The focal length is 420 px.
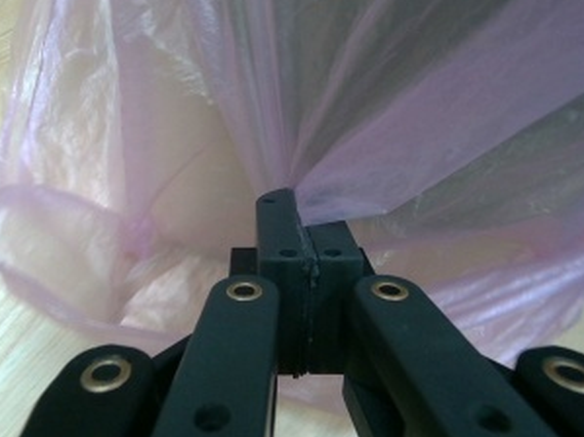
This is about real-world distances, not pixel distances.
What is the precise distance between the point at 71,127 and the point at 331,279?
0.353 feet

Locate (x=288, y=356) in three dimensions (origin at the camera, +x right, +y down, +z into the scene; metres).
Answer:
(-0.001, 0.028, 0.086)

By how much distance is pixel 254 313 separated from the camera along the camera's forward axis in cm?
6.9

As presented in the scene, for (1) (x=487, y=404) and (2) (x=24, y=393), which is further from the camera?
(2) (x=24, y=393)

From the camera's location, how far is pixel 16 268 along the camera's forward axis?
0.119 m

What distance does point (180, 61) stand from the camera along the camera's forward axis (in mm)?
133

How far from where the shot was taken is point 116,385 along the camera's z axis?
0.179 feet

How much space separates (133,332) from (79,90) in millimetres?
92

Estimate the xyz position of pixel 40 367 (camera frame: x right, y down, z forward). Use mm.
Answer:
(-69, 41, 109)

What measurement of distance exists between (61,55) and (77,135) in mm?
33

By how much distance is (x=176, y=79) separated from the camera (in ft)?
0.447

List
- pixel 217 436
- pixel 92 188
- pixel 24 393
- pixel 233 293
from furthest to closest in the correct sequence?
pixel 92 188, pixel 24 393, pixel 233 293, pixel 217 436

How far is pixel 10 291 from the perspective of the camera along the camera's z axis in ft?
0.382

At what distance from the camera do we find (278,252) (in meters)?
0.085

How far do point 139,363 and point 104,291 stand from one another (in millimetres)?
54

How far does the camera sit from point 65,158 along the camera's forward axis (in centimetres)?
13.2

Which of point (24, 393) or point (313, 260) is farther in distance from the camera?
point (24, 393)

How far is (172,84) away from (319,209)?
70 millimetres

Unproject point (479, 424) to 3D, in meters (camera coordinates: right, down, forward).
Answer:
(0.021, 0.024, 0.050)

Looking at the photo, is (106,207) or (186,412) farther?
(106,207)

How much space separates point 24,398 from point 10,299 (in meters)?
0.029

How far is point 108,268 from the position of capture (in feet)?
0.360

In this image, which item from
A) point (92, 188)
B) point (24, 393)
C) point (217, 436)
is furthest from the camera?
point (92, 188)
